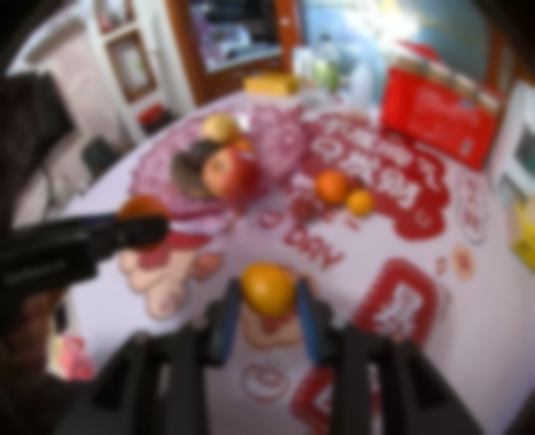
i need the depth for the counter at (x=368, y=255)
22.1 centimetres
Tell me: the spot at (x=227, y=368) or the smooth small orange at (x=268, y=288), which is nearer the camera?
The smooth small orange at (x=268, y=288)
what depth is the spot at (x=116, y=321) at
20.3 centimetres
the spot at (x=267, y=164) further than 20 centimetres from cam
Yep
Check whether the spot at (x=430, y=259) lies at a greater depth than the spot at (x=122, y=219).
Yep
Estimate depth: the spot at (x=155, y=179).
28.4 centimetres
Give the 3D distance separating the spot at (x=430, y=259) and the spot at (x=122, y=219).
31.8 centimetres
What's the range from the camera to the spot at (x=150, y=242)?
11.9 centimetres
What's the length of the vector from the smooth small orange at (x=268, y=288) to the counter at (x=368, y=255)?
16.4 centimetres
